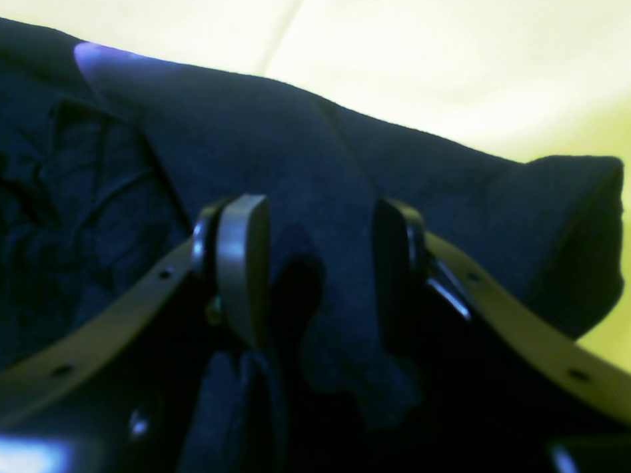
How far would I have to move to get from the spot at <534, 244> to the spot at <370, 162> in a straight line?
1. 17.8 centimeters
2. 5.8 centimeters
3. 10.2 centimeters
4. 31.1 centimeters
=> 2.
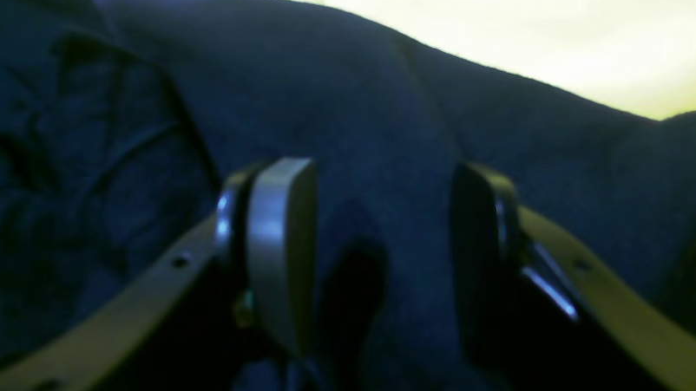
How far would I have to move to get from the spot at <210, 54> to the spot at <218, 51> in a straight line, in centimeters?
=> 0.3 centimeters
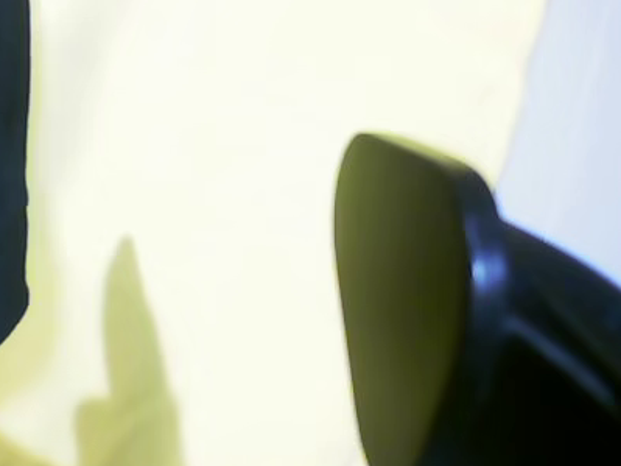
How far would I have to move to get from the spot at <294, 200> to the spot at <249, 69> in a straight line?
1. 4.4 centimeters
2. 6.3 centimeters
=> 1.
